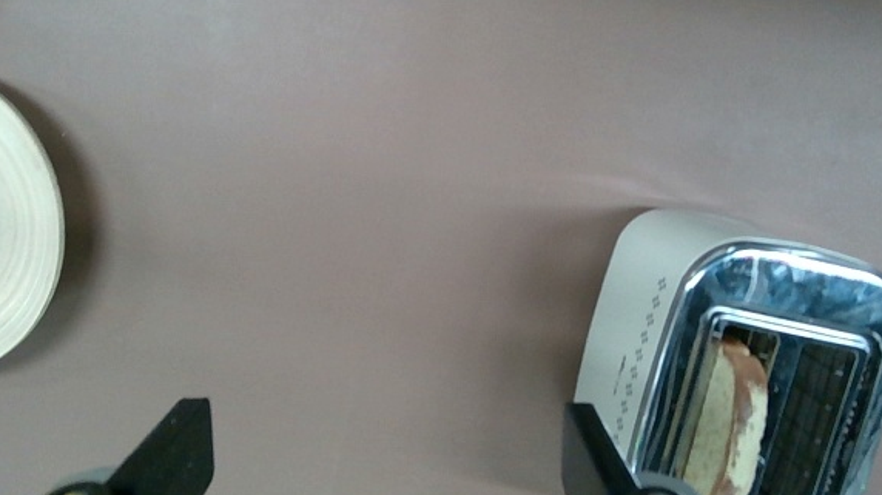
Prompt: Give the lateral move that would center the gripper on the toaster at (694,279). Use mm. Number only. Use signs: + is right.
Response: 180

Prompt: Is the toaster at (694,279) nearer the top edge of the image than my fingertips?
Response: yes

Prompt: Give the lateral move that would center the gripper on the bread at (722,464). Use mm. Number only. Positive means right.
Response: 181

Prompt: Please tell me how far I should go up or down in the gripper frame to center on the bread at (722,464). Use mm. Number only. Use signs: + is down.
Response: 116

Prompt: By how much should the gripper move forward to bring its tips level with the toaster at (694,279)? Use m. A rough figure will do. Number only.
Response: 0.21

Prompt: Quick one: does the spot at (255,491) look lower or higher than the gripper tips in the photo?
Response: lower

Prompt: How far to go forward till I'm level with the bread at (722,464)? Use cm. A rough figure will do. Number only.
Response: 17

